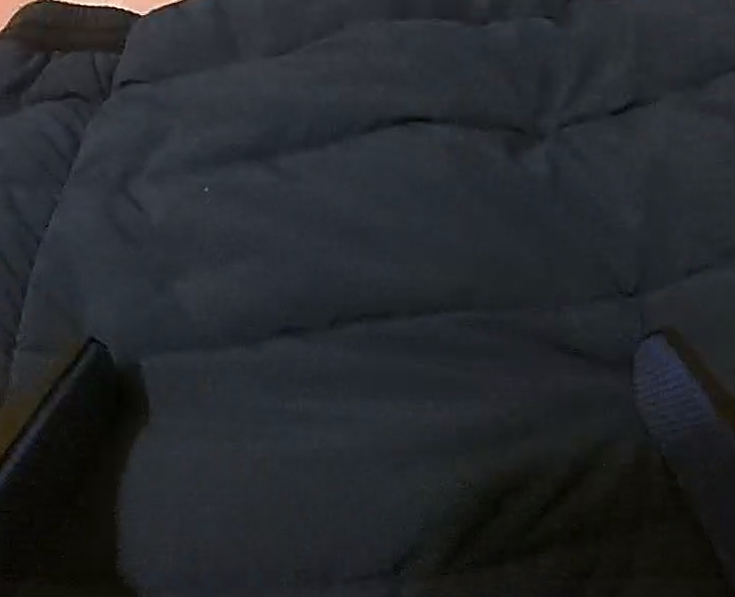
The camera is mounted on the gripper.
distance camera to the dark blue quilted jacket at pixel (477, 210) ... 4.7 in
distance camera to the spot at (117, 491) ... 3.9 in
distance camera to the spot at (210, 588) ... 3.6 in
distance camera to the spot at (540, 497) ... 3.8 in
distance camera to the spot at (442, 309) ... 4.4 in
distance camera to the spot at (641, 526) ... 3.7 in
